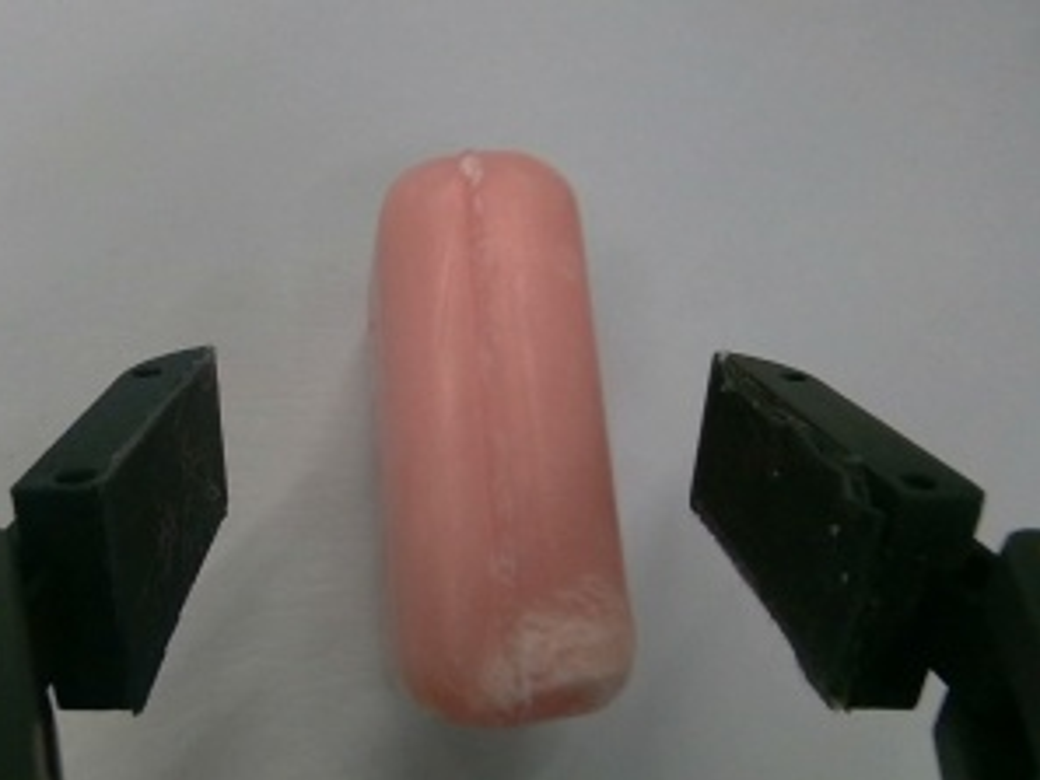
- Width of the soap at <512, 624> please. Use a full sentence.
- The soap at <512, 624> measures 0.030 m across.
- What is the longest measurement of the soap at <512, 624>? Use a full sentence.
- Along its longest axis, the soap at <512, 624> measures 0.076 m.
